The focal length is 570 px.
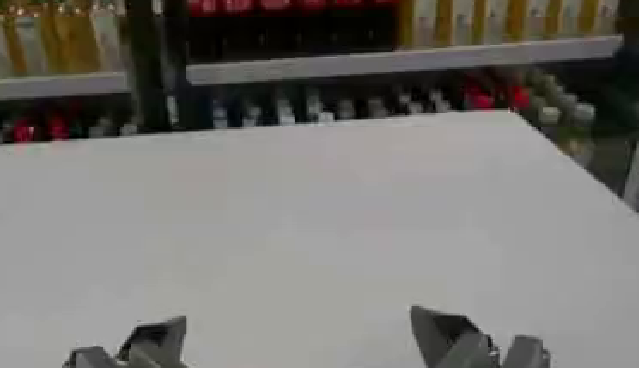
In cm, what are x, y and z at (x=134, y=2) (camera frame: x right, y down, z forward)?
(-32.2, -31.4, 98.4)

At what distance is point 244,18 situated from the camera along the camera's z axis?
112.8 centimetres

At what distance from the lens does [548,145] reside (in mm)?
616

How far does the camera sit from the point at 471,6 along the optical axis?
3.780 ft

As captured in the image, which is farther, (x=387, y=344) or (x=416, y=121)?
(x=416, y=121)

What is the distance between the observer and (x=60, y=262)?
43.7cm

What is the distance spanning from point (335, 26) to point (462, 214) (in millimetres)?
748

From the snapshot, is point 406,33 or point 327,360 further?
point 406,33

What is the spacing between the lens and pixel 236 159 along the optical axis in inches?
23.56

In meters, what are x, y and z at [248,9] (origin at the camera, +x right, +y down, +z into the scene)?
(-0.140, -0.338, 1.114)

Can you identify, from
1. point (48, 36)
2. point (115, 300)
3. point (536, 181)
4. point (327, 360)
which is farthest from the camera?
point (48, 36)

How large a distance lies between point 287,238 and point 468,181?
191mm

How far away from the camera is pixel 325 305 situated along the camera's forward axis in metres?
0.390

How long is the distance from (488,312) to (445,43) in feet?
2.934

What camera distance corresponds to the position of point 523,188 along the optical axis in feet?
1.756

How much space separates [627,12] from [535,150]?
2.517 ft

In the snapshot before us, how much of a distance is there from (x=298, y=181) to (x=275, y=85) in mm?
844

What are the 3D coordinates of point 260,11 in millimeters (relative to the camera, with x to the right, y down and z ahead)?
(-118, -337, 1126)

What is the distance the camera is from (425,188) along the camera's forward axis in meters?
0.538

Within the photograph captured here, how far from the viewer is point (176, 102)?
1.080m

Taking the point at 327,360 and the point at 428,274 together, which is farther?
the point at 428,274

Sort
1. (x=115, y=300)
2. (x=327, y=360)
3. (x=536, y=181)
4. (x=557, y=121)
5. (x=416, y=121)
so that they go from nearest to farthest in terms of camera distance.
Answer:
(x=327, y=360)
(x=115, y=300)
(x=536, y=181)
(x=416, y=121)
(x=557, y=121)

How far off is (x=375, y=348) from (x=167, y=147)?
372 mm
